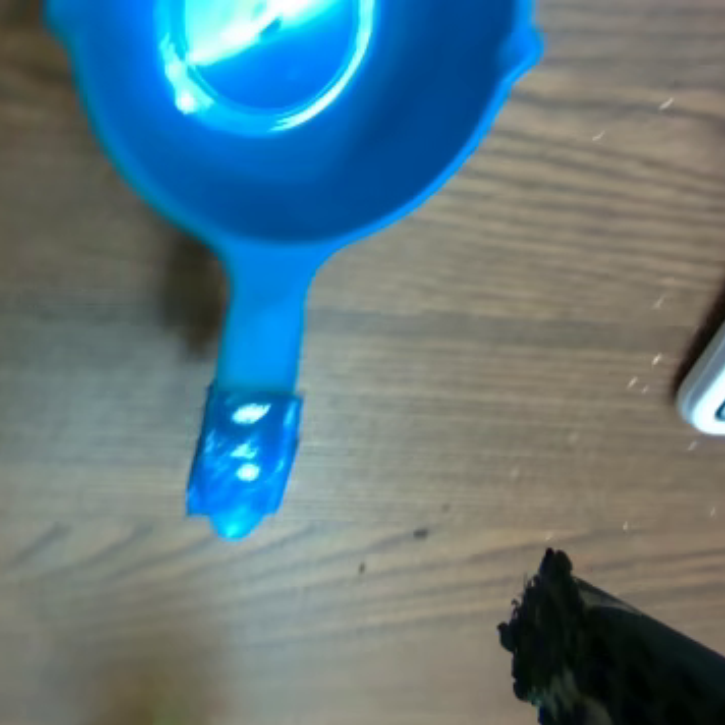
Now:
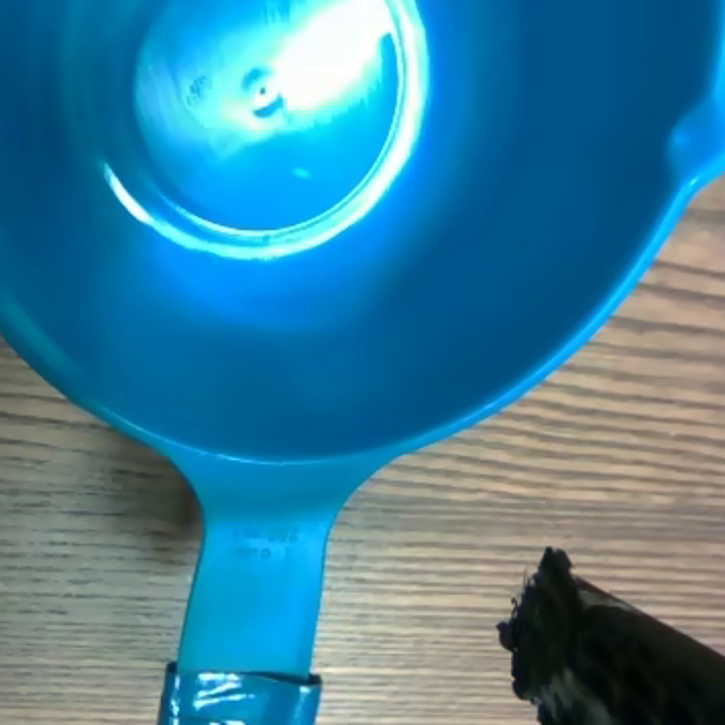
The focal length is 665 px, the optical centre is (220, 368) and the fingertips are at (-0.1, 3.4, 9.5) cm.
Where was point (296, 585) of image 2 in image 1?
[288, 328]
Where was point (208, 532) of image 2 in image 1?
[236, 290]
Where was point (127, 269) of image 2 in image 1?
[182, 136]
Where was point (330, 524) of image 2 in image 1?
[307, 283]
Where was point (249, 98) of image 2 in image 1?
[257, 21]
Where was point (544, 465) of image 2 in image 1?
[462, 289]
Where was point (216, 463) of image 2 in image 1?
[242, 243]
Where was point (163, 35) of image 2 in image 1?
out of view
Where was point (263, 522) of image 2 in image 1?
[267, 280]
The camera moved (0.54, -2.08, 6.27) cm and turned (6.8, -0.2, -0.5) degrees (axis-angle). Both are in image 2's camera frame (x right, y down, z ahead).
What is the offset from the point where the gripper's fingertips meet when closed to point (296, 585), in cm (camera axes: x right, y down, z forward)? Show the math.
In image 1: (288, 328)
Lens distortion: small
Without the rotation = (288, 328) rotated by (-6.8, 0.2, 0.5) degrees = (290, 408)
Disparity in y = 408 - 585 = -177 px
Pixels from centre = 408 - 368 = 40 px
Depth = (focal length * move down - pixels from centre * move ahead) / disparity = (665 * (-2.08) - 40 * 6.27) / (-177) = (-1383.2 - 250.8) / (-177) = -1634 / (-177) = 9.2 cm
Right of the camera = (x - centre x) * depth / focal length = (296 - 220) * 9.2 / 665 = 1.1 cm
Down from the camera = (y - centre y) * depth / focal length = (585 - 368) * 9.2 / 665 = 3.0 cm
From the fingertips = (right, down, depth) - fingertips = (1.1, 3.0, 9.2) - (-0.1, 3.4, 9.5) = (1.2, -0.4, -0.3) cm
Is that point where the fingertips would close? yes
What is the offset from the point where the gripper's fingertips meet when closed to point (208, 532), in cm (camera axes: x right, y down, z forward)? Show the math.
In image 1: (236, 290)
Lens distortion: small
Without the rotation = (236, 290) rotated by (-6.8, 0.2, 0.5) degrees = (239, 369)
Disparity in y = 369 - 532 = -163 px
Pixels from centre = 369 - 368 = 1 px
Depth = (focal length * move down - pixels from centre * move ahead) / disparity = (665 * (-2.08) - 1 * 6.27) / (-163) = (-1383.2 - 6.27) / (-163) = -1389.47 / (-163) = 8.5 cm
Right of the camera = (x - centre x) * depth / focal length = (208 - 220) * 8.5 / 665 = -0.2 cm
Down from the camera = (y - centre y) * depth / focal length = (532 - 368) * 8.5 / 665 = 2.1 cm
From the fingertips = (right, down, depth) - fingertips = (-0.2, 2.1, 8.5) - (-0.1, 3.4, 9.5) = (-0.1, -1.3, -1.0) cm
Is that point where the fingertips would close? maybe
